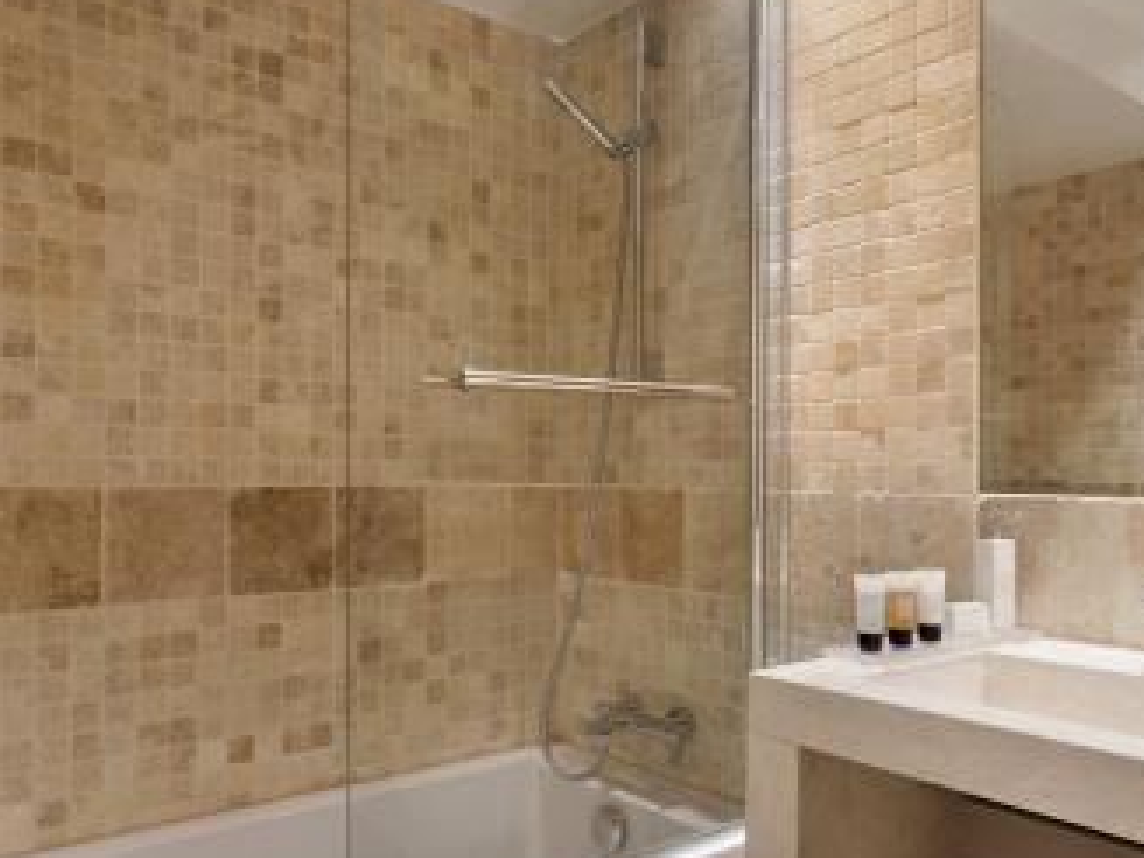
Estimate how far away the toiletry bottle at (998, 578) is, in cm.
152.7
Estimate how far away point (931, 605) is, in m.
1.436
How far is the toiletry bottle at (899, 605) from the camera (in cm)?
141.3
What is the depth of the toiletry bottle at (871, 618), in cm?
139.1
